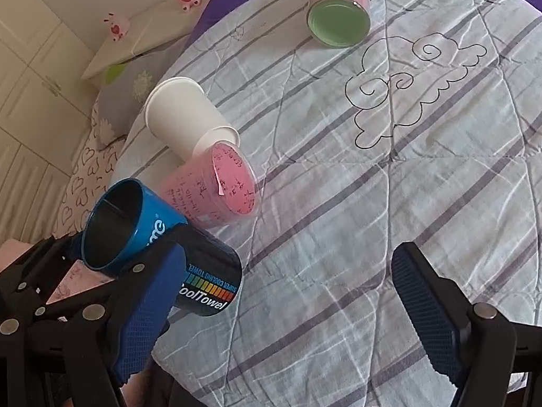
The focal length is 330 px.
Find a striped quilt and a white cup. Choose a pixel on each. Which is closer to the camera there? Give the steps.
Striped quilt: at (460, 132), depth ≈ 23.0 cm
White cup: at (180, 116), depth ≈ 28.7 cm
Depths: 23.0 < 28.7
Closer: striped quilt
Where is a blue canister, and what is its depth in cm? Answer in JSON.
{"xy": [145, 214], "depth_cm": 17.3}
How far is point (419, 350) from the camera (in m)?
0.167
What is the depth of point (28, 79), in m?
1.423
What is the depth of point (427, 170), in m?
0.229
